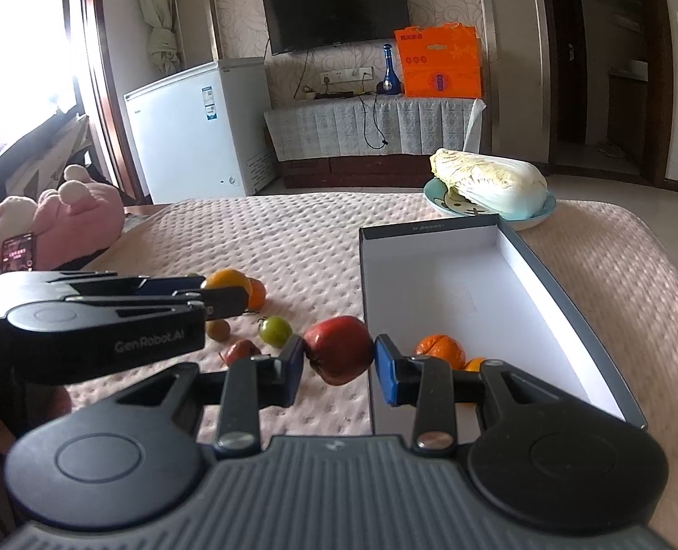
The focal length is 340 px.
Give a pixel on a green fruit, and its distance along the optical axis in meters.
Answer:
(275, 331), 0.298 meters

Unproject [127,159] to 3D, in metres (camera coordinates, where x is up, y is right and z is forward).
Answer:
(0.816, -1.532, 1.997)

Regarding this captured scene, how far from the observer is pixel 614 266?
321 millimetres

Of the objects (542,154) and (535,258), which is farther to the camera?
(542,154)

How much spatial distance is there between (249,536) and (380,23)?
7.287 ft

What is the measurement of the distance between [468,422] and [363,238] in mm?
249

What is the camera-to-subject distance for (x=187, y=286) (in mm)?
216

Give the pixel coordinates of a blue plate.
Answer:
[487,208]

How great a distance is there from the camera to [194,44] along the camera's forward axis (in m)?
1.989

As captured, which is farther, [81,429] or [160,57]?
[160,57]

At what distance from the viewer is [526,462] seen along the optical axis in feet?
0.153

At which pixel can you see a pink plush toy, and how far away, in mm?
(53, 213), 457 mm

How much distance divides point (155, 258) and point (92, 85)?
2.253 meters

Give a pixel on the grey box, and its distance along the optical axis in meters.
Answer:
[574,308], 0.228 meters

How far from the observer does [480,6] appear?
4.650 ft

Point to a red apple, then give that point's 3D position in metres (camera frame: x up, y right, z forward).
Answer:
(339, 350), at (-0.031, 0.000, 0.139)

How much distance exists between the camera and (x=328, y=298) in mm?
361

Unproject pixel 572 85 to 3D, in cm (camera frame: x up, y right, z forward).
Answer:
(178.5, 225.1, 227.5)

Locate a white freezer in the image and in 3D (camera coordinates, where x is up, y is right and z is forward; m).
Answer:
[195,131], at (0.844, -0.851, 1.744)

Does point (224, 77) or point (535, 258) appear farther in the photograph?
point (224, 77)

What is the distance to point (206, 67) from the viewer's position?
1.490 metres

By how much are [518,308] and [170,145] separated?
214.4 centimetres

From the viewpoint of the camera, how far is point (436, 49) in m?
1.336
